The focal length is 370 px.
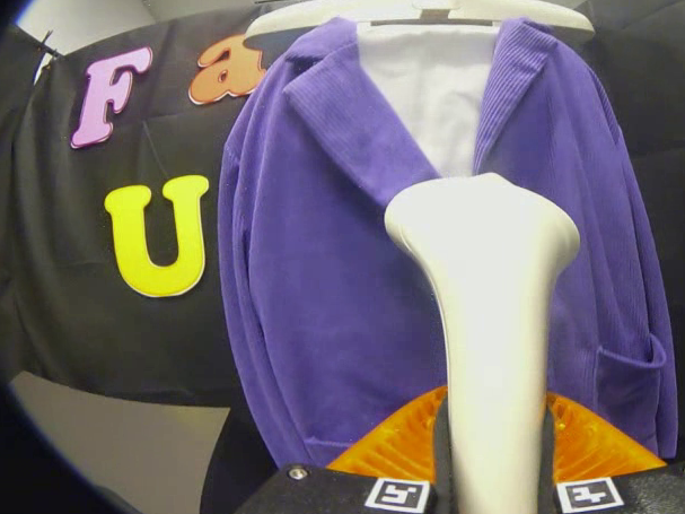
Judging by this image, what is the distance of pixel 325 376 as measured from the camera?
27.0 cm

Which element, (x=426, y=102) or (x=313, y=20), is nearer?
(x=426, y=102)

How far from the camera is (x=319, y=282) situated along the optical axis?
0.881 ft

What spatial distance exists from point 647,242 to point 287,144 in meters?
0.327

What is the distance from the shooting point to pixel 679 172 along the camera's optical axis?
1.591 feet

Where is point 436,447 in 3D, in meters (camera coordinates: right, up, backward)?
(0.021, -0.064, -0.092)

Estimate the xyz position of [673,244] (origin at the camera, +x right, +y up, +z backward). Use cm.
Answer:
(65.9, 1.7, -52.9)

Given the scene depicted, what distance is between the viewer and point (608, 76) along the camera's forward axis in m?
0.665

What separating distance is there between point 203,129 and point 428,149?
2.603ft

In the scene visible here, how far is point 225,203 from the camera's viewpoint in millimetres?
305

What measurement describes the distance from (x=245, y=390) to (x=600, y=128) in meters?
0.431

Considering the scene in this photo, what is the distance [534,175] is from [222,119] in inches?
33.46

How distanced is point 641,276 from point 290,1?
1.215 meters

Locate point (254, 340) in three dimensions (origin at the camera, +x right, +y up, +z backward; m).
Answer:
(-0.076, -0.075, -0.290)

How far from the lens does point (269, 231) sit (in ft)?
0.889

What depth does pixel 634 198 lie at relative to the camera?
253 mm

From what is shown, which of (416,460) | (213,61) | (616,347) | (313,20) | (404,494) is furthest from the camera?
(213,61)

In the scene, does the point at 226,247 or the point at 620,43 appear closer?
the point at 226,247

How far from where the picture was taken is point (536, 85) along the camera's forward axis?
9.69 inches

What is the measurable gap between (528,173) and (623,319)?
0.166 m

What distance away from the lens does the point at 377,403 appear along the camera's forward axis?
0.267m

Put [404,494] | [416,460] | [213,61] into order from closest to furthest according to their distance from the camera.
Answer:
[404,494], [416,460], [213,61]

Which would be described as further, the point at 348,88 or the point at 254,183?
the point at 254,183
